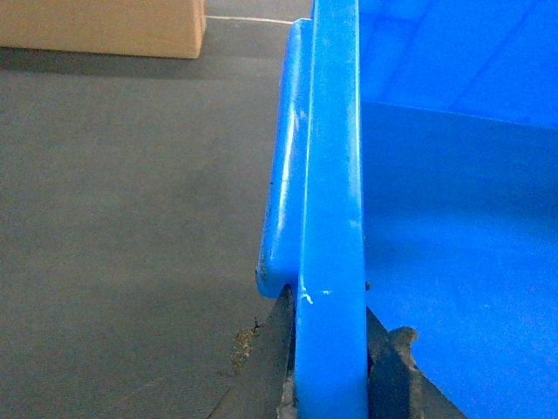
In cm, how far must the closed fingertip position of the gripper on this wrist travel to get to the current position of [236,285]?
35.6

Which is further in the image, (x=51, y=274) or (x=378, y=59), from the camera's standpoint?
(x=51, y=274)

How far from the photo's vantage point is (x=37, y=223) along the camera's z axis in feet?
1.442

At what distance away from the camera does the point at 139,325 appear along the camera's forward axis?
1.188 ft

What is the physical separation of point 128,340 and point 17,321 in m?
0.145

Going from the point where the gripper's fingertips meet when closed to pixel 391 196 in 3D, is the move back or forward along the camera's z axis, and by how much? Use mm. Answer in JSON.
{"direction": "forward", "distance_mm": 175}

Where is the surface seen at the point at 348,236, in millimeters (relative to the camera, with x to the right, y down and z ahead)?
(14, 4, 81)

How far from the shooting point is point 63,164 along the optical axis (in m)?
0.522

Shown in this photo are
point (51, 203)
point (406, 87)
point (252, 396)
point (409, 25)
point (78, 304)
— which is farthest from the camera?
point (51, 203)

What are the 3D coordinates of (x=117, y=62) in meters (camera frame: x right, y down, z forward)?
(-0.363, -0.335, 0.752)

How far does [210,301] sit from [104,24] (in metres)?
0.621

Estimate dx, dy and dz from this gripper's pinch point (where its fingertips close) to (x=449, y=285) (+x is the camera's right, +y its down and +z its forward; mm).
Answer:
(106, 25, 147)

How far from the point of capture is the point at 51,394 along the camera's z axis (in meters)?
0.331

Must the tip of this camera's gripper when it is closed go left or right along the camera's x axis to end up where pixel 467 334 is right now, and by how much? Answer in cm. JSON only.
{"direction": "right", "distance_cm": 11.2}

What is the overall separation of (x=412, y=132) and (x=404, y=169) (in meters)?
0.038

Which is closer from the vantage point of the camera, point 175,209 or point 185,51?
point 175,209

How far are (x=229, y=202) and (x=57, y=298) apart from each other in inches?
9.32

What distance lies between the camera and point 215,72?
0.760 meters

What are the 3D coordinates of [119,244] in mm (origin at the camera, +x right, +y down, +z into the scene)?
(-205, 33, 431)

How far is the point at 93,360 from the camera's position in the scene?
1.089 ft

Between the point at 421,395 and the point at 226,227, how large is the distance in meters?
0.424

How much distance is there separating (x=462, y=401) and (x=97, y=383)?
31.1 centimetres

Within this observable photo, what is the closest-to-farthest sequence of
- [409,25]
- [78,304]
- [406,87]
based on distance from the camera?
1. [409,25]
2. [406,87]
3. [78,304]

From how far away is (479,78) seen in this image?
275mm

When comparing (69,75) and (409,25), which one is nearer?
(409,25)

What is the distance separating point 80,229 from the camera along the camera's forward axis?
0.437 m

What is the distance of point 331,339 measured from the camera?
2.84 inches
